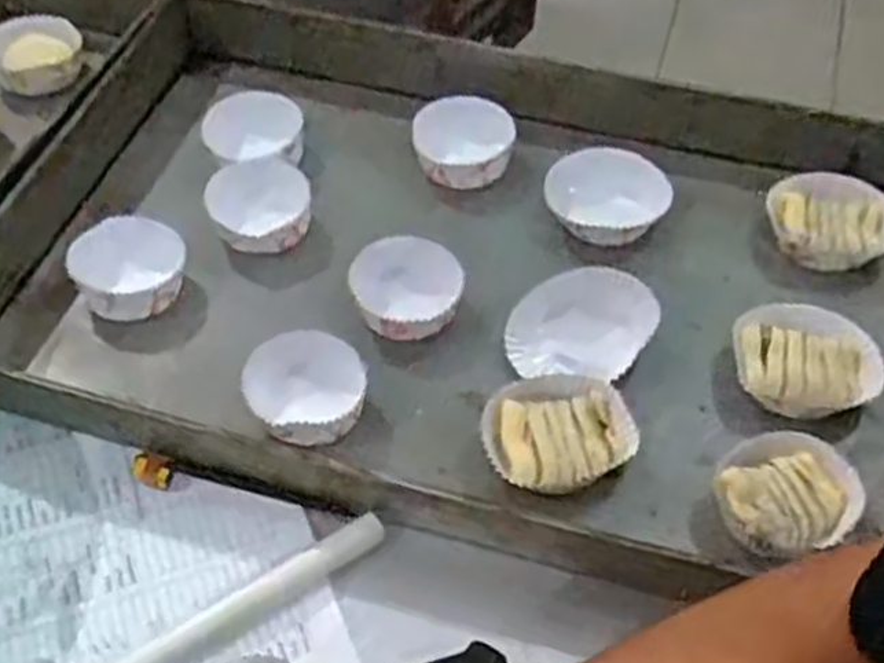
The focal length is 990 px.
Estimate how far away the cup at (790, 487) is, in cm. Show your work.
Endpoints: (713, 492), (865, 492)
True span ≈ 9.3 cm
Span in the image = 865 - 713 = 152 px
Distance from the camera = focal length · true span / span in the image = 990 · 9.3 / 152 = 60.6 cm
